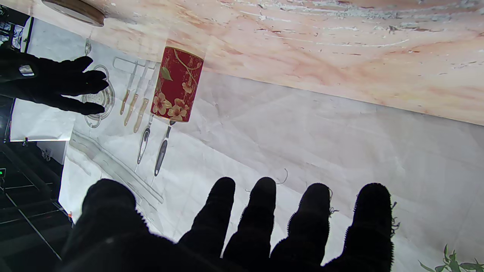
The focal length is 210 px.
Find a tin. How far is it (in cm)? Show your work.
Location: (177, 84)
Edges: (157, 80), (196, 90)
Size in pixels = √((196 - 157)² + (90 - 80)²) = 40 px
Real size ≈ 9.2 cm
Distance = focal length · real size / size in pixels = 210 · 9.2 / 40 = 48.3 cm
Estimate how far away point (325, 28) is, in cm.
20.0
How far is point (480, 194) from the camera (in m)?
0.347
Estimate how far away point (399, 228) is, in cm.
39.4
